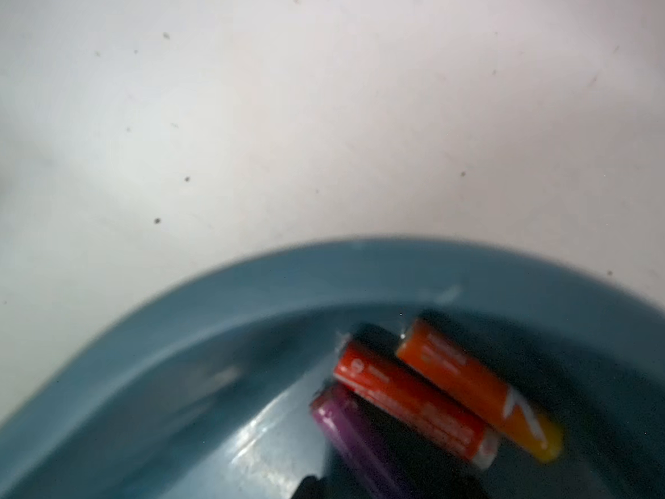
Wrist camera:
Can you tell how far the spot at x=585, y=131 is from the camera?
approximately 8.8 cm
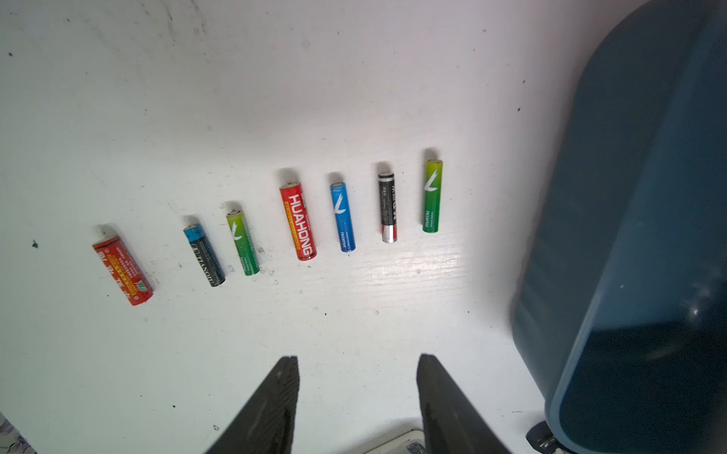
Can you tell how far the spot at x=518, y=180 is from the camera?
approximately 16.2 cm
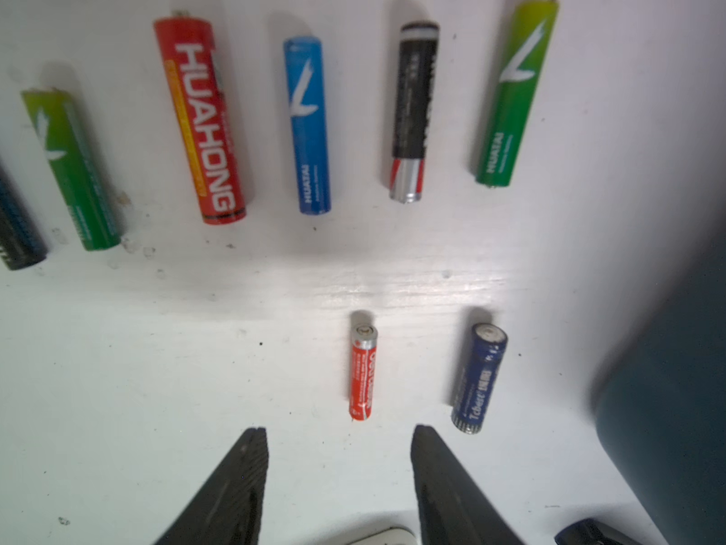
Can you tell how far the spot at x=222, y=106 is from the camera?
approximately 7.9 cm
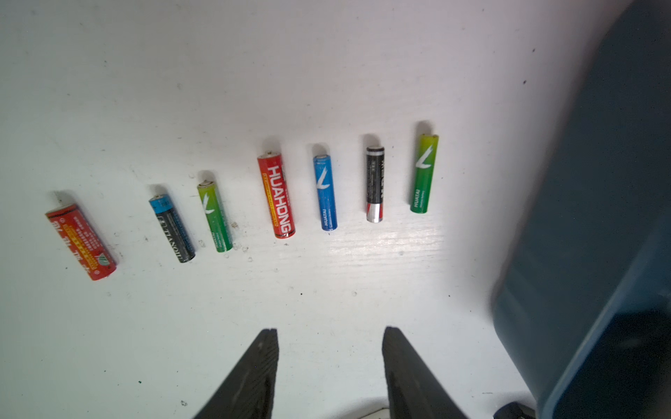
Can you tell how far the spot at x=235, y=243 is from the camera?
approximately 16.0 cm
